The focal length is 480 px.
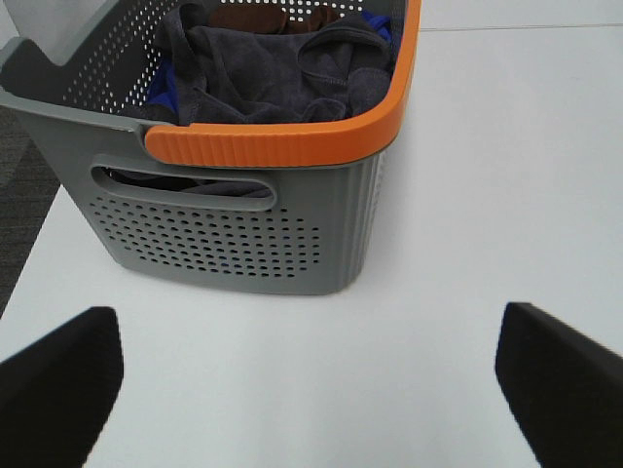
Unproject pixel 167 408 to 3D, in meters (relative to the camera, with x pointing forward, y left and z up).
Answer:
(0.354, 0.103, -0.142)

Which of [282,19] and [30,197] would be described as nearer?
[282,19]

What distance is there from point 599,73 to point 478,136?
21.2 cm

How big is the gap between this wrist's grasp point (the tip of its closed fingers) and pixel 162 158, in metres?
0.183

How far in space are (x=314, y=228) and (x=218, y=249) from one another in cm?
7.9

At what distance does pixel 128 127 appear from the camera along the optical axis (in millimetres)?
261

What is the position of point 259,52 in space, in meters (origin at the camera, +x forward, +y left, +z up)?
(0.520, 0.054, 0.173)

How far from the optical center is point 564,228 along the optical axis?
45.2 centimetres

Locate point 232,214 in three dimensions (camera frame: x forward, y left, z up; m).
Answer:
(0.319, 0.051, -0.001)

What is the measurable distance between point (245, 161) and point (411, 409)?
21.8 cm

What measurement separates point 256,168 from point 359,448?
207mm

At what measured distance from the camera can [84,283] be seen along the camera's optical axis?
425mm

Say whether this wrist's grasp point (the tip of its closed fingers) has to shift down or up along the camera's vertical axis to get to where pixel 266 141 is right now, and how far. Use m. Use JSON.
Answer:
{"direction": "up", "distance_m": 0.070}

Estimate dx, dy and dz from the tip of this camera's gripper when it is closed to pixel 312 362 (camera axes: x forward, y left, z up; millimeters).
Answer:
(252, -3, -84)

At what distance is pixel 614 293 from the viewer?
1.331 feet

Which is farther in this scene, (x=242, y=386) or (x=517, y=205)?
(x=517, y=205)

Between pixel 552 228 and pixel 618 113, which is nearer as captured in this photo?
pixel 552 228

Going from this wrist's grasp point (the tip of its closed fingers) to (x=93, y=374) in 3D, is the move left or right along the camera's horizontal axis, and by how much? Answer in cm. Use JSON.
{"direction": "left", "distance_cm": 4.7}

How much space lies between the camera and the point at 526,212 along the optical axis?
46.7 centimetres

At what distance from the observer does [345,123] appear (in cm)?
25.7

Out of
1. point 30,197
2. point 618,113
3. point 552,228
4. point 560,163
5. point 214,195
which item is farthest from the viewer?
point 30,197

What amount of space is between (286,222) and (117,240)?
149 mm

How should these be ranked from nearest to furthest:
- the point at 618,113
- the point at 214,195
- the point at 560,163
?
the point at 214,195 < the point at 560,163 < the point at 618,113

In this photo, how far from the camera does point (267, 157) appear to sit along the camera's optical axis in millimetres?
264

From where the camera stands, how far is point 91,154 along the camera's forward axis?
0.296 metres

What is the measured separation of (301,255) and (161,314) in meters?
0.138

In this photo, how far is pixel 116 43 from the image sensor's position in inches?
17.34
